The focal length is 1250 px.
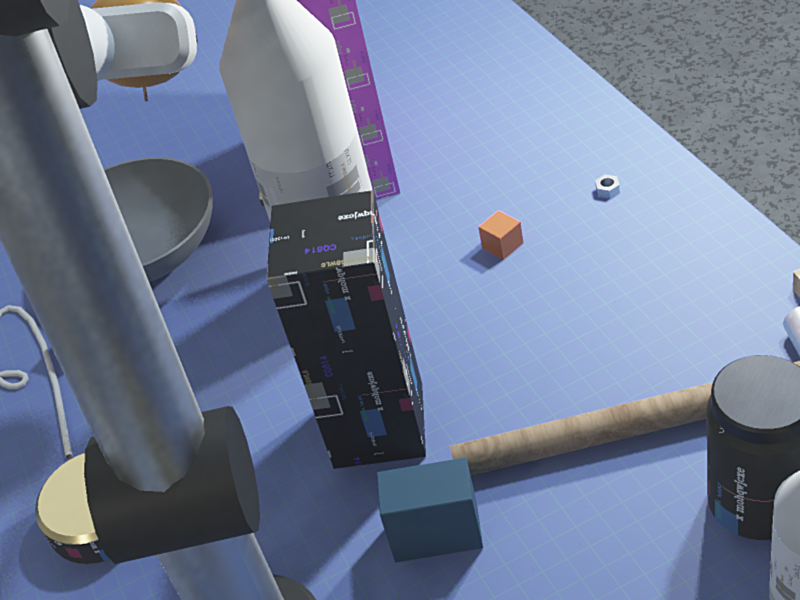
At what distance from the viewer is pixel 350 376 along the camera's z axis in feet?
2.845

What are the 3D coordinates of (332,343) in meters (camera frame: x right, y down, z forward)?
(-0.046, 0.029, 0.843)

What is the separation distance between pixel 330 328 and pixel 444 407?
167 millimetres

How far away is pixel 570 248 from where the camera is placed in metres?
1.062

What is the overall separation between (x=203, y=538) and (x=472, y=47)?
29.71 inches

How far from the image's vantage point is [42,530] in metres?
0.909

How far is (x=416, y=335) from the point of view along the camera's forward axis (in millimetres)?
1023

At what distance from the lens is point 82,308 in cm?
58.6

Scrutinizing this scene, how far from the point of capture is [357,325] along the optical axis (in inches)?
32.73

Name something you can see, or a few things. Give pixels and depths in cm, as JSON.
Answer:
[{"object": "nut", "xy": [604, 187], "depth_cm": 109.4}, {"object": "jar", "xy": [752, 441], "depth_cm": 76.1}]

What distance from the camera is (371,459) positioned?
933mm

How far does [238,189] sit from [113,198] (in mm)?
614

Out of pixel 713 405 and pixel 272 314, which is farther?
pixel 272 314

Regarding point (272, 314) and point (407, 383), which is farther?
point (272, 314)

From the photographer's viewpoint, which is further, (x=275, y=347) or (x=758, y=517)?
(x=275, y=347)

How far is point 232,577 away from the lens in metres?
0.726

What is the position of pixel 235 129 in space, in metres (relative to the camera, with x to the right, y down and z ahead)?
(-0.167, -0.173, 1.271)

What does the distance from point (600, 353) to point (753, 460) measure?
0.221m
